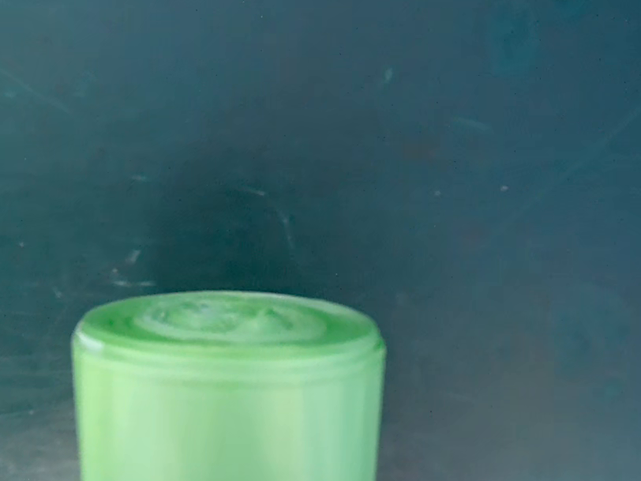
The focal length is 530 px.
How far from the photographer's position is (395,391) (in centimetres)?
11.0

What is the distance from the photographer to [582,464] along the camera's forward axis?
0.118 metres

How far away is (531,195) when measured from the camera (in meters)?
0.115

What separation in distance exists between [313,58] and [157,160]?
3.4 cm

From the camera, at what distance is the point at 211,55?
10.2 cm

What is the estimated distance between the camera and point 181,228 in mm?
101

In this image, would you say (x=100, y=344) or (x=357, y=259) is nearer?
(x=100, y=344)

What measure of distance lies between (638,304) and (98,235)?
0.106 m

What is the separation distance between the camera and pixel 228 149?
0.337 ft

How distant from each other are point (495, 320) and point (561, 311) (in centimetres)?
1.3

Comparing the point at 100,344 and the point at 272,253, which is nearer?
the point at 100,344

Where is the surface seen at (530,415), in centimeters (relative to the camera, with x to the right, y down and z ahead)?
(4.0, 3.3, 11.5)

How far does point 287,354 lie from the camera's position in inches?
2.42

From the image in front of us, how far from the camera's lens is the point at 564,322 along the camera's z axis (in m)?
0.116

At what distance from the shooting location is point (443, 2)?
0.362 feet

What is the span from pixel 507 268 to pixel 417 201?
0.071ft

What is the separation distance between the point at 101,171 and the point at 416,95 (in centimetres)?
6.1

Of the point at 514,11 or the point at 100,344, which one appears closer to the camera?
the point at 100,344

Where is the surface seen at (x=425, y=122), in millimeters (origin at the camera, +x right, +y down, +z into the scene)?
(18, -20, 110)

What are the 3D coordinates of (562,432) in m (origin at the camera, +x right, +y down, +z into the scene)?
(0.047, 0.037, 0.117)

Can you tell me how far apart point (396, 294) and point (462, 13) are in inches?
1.93
